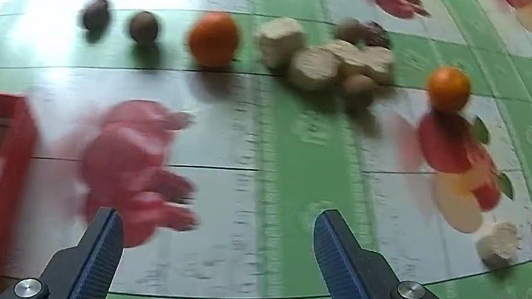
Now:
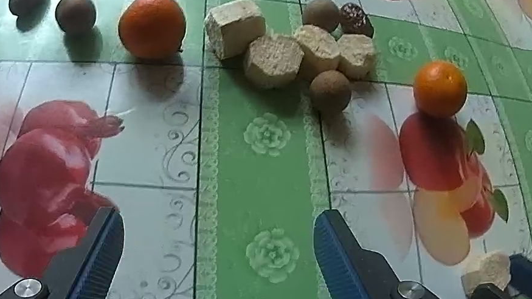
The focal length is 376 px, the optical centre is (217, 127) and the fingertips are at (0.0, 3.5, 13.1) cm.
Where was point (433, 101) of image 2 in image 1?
[444, 101]
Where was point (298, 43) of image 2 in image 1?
[332, 53]
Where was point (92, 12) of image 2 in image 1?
[156, 28]
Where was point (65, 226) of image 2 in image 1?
[146, 202]
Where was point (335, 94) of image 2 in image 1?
[365, 93]
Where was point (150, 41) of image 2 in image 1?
[215, 52]
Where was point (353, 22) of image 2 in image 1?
[374, 36]
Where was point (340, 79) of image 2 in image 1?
[368, 81]
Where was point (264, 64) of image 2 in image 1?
[307, 70]
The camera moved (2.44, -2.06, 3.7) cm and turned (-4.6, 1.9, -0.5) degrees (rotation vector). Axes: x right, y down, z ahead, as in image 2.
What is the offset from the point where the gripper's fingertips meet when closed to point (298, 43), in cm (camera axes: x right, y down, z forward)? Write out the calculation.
In image 1: (332, 53)
Lens distortion: too large to triangulate
Depth by eye ≈ 19.0 cm
Right of the camera ≈ 4.2 cm
Down from the camera ≈ -4.4 cm
Offset = (right, down, depth) - fingertips = (4.2, -4.4, 19.0) - (0.0, 3.5, 13.1) = (4.2, -7.9, 5.9) cm
Between the fingers? no
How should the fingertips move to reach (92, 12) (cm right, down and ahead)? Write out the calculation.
In image 1: (156, 28)
Lens distortion: too large to triangulate
Depth by eye ≈ 19.1 cm
Right of the camera ≈ -6.9 cm
Down from the camera ≈ -6.3 cm
Offset = (right, down, depth) - fingertips = (-6.9, -6.3, 19.1) - (0.0, 3.5, 13.1) = (-6.9, -9.8, 6.0) cm
Between the fingers? no
